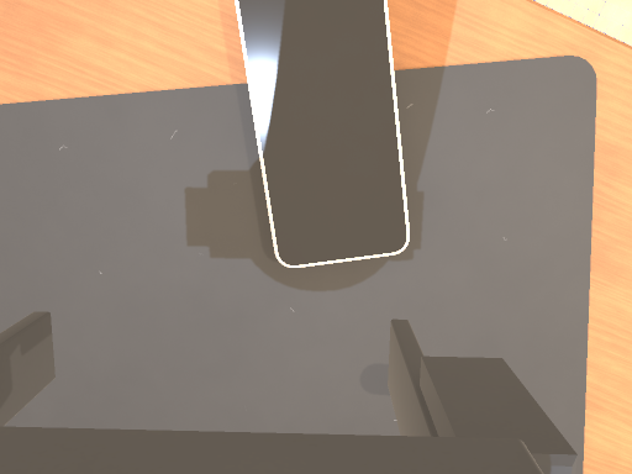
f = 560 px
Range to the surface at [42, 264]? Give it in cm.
31.4

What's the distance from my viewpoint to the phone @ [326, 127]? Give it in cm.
29.0

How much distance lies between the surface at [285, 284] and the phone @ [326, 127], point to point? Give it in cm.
9.1

